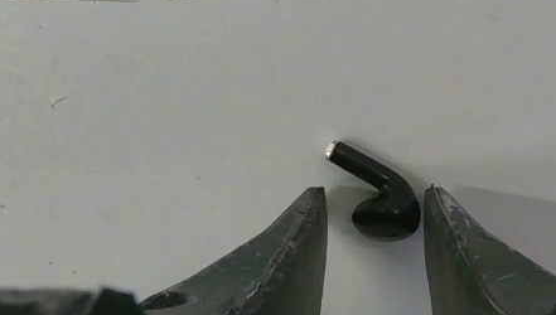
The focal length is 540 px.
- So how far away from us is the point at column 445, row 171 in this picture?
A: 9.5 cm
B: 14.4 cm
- B
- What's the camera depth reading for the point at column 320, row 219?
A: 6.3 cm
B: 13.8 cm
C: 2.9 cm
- B
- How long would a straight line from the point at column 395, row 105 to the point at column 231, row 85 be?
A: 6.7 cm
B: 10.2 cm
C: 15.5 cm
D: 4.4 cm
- D
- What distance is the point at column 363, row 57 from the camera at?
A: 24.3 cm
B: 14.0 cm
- B
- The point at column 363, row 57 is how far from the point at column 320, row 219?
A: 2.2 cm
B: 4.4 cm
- B
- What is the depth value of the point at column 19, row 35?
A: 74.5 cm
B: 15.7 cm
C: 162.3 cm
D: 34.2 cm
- B
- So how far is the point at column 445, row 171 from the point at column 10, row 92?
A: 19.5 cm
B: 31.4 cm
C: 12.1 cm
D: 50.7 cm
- C
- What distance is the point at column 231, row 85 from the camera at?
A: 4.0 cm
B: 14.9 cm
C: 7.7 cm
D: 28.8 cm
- B
